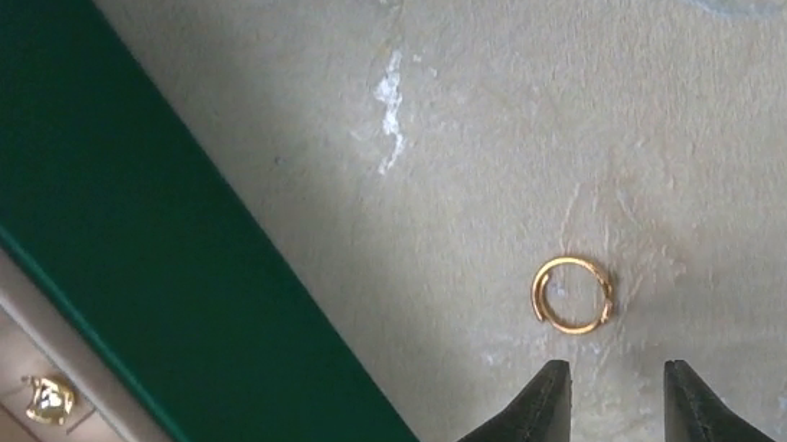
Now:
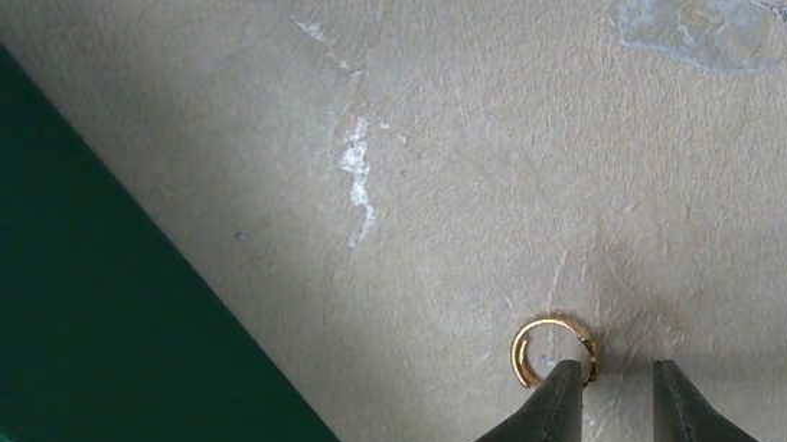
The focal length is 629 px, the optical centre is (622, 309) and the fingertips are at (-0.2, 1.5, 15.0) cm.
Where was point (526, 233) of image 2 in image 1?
[543, 165]
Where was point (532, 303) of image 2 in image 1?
[546, 231]
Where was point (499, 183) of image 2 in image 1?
[520, 116]
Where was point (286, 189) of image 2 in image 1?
[323, 116]
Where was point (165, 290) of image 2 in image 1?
[208, 206]
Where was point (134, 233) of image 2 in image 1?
[182, 153]
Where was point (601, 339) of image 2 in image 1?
[609, 270]
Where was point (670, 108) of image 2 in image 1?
[681, 49]
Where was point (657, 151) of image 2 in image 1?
[667, 90]
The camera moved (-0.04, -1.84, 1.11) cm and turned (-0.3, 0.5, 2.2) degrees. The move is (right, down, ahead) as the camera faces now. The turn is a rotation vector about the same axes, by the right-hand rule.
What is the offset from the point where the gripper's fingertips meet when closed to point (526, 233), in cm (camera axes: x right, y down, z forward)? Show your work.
In image 1: (543, 165)
Lens distortion: small
Without the rotation = (543, 165) rotated by (0.3, -0.5, -2.2) degrees = (532, 165)
Shift in y = 165 − 233 = -68 px
Pixels from centre = 165 − 309 = -144 px
Depth = (focal length × move down − pixels from centre × move ahead) ÷ shift = (629 × (-1.84) − (-144) × 1.11) ÷ (-68) = (-1157.36 − (-159.84)) ÷ (-68) = -997.52 ÷ (-68) = 14.7 cm
Right of the camera = (x − centre x) × depth ÷ focal length = (526 − 622) × 14.7 ÷ 629 = -2.2 cm
Down from the camera = (y − centre y) × depth ÷ focal length = (233 − 309) × 14.7 ÷ 629 = -1.8 cm
From the fingertips = (right, down, depth) − fingertips = (-2.2, -1.8, 14.7) − (-0.2, 1.5, 15.0) = (-2.0, -3.3, -0.3) cm
Between the fingers? no
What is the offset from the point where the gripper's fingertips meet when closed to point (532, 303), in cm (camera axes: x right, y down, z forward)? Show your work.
In image 1: (546, 231)
Lens distortion: small
Without the rotation = (546, 231) rotated by (0.3, -0.5, -2.2) degrees = (537, 231)
Shift in y = 231 − 303 = -72 px
Pixels from centre = 231 − 309 = -78 px
Depth = (focal length × move down − pixels from centre × move ahead) ÷ shift = (629 × (-1.84) − (-78) × 1.11) ÷ (-72) = (-1157.36 − (-86.58)) ÷ (-72) = -1070.78 ÷ (-72) = 14.9 cm
Right of the camera = (x − centre x) × depth ÷ focal length = (532 − 622) × 14.9 ÷ 629 = -2.1 cm
Down from the camera = (y − centre y) × depth ÷ focal length = (303 − 309) × 14.9 ÷ 629 = -0.1 cm
From the fingertips = (right, down, depth) − fingertips = (-2.1, -0.1, 14.9) − (-0.2, 1.5, 15.0) = (-1.9, -1.6, -0.1) cm
Between the fingers? maybe
